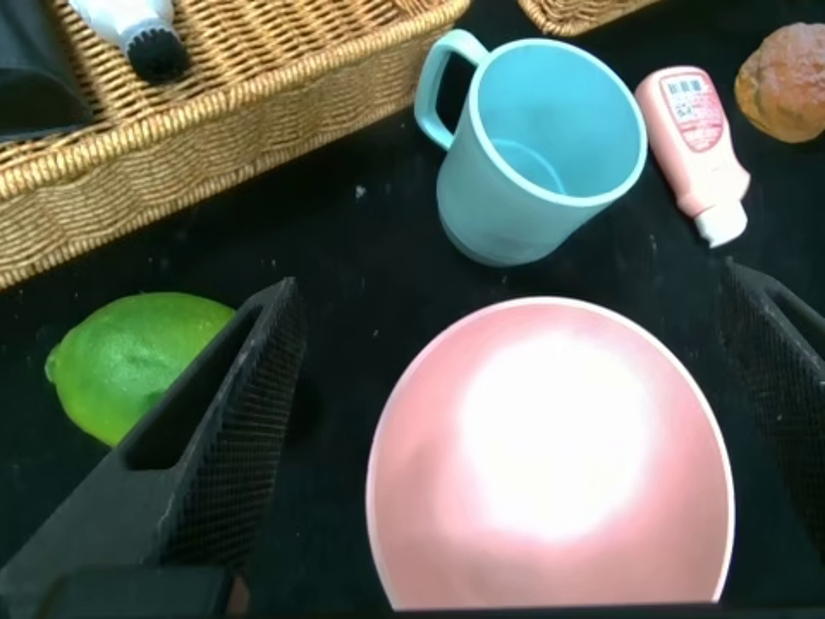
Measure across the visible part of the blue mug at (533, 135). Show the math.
Actual size ≈ 8.8 cm
Opposite edges: (445, 158), (638, 109)
Size in the image = √((638 − 445)² + (158 − 109)²) = 199 px
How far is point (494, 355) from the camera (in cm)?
24.8
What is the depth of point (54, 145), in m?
0.26
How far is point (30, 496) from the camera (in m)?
0.22
